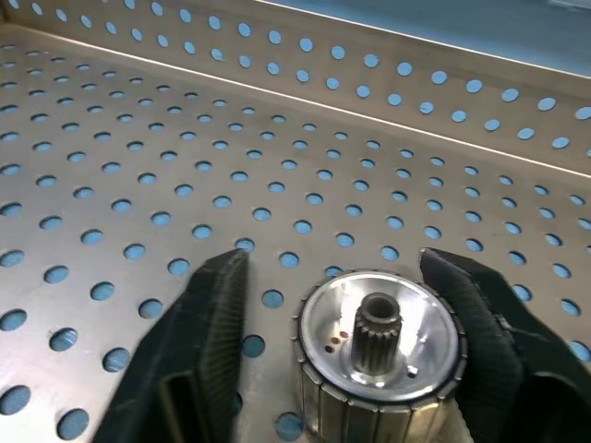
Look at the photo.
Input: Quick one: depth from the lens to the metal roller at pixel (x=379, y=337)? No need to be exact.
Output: Approximately 69 mm.
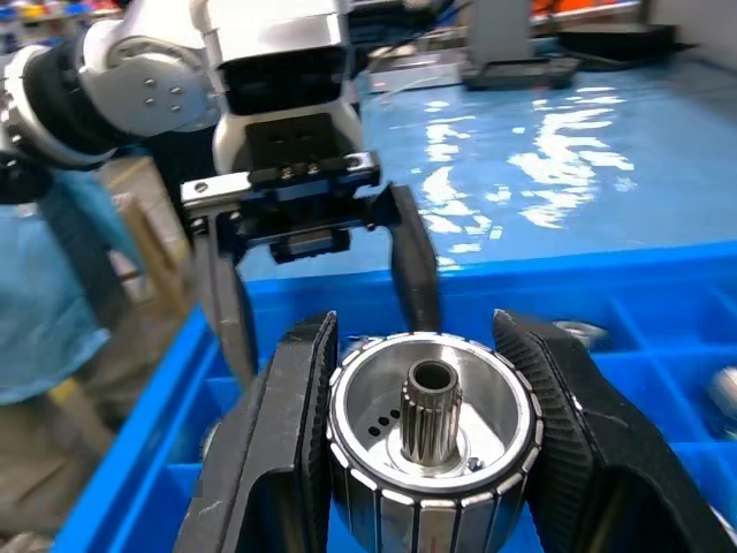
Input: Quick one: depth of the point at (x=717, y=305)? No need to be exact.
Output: Approximately 235 mm.
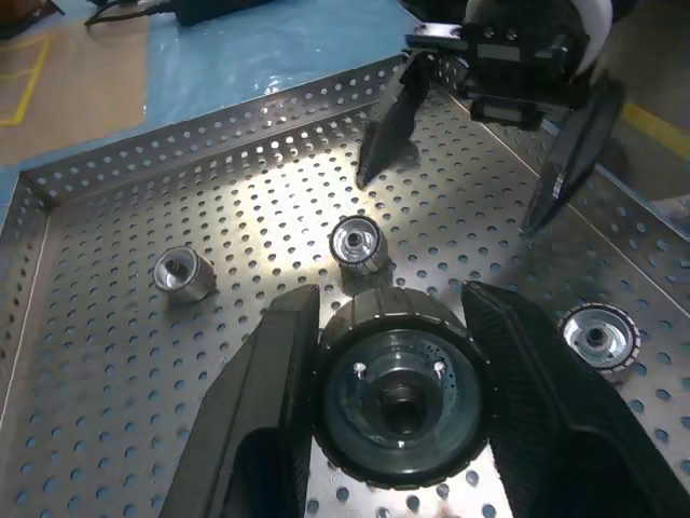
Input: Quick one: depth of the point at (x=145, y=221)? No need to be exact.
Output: Approximately 355 mm.
